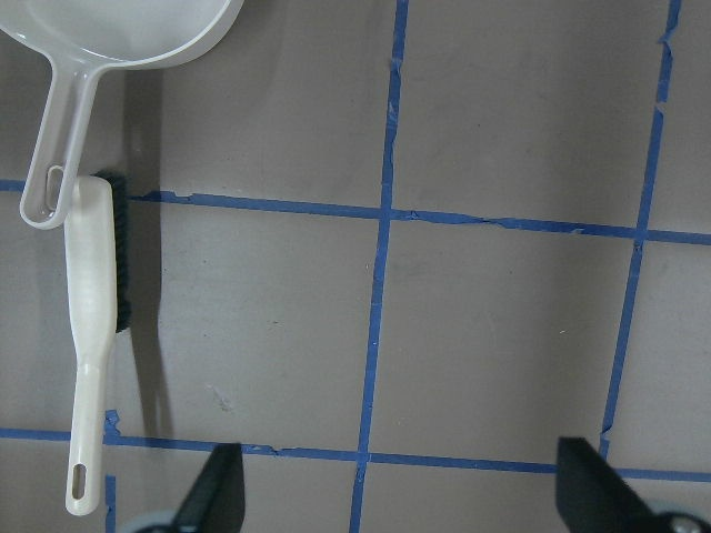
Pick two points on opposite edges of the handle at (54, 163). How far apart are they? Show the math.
Physical size ≈ 13.1 cm
Edges: (41, 227), (76, 62)
Size in the image = √((76 - 41)² + (227 - 62)²) = 169 px
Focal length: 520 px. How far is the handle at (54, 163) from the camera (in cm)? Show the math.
Distance = focal length × physical size / size in the image = 520 × 13.1 / 169 = 40.3 cm
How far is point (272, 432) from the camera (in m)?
0.504
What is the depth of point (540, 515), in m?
0.524
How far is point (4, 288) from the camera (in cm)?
47.6
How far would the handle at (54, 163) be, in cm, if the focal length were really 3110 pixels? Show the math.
Distance = focal length × physical size / size in the image = 3110 × 13.1 / 169 = 241.1 cm
